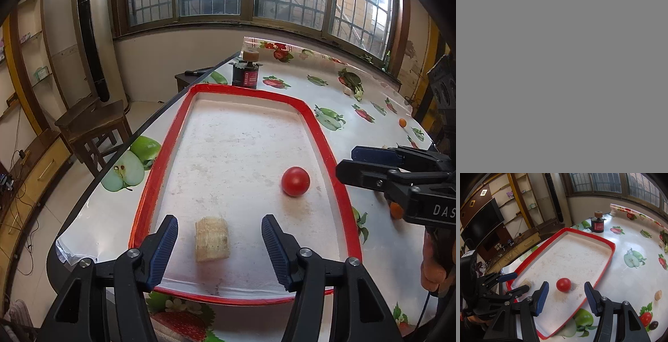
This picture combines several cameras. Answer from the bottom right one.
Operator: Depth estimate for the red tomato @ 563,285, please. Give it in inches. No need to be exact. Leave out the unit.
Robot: 6
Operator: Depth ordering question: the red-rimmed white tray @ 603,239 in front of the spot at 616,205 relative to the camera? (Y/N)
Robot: Y
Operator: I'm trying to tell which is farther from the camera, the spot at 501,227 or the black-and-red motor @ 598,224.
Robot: spot at 501,227
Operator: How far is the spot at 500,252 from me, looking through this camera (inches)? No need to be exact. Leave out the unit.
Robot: 56
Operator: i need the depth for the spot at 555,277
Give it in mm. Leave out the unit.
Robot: 207
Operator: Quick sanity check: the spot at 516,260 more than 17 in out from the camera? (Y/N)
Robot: N
